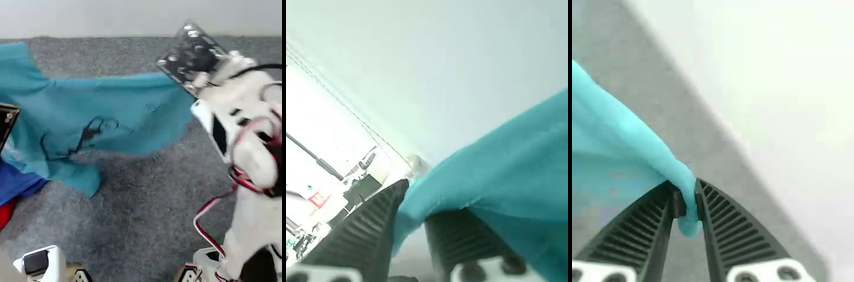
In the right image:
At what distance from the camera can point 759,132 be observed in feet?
1.741

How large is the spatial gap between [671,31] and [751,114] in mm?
215

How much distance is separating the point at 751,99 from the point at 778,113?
55 millimetres

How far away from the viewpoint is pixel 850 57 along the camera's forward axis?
1.259 ft

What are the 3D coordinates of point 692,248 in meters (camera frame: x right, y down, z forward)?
(-0.034, 0.173, 0.428)

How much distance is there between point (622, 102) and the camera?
426mm

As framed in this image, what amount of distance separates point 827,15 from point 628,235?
15.46 inches

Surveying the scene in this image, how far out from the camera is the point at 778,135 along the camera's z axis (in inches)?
20.21

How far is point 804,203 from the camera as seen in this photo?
57.8 centimetres

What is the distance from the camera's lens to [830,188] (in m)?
0.528

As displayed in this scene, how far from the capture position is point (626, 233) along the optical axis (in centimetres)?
9.0

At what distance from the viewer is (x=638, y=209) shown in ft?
0.341

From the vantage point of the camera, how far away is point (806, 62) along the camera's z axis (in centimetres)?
41.5

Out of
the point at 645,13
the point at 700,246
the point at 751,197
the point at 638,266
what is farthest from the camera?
the point at 751,197

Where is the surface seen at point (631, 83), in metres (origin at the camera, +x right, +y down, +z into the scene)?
(-0.137, -0.098, 0.446)

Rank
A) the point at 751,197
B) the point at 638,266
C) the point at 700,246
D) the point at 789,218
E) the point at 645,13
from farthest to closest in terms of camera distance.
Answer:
the point at 789,218 → the point at 751,197 → the point at 645,13 → the point at 700,246 → the point at 638,266

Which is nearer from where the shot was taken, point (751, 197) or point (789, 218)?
point (751, 197)

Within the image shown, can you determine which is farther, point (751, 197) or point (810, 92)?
point (751, 197)

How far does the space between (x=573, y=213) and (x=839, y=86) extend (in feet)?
1.375

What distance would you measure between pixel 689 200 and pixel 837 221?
21.30 inches

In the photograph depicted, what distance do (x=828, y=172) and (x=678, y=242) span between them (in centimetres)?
30.5

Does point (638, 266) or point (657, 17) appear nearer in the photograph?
point (638, 266)

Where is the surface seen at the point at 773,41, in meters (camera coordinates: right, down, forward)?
(0.096, -0.157, 0.420)
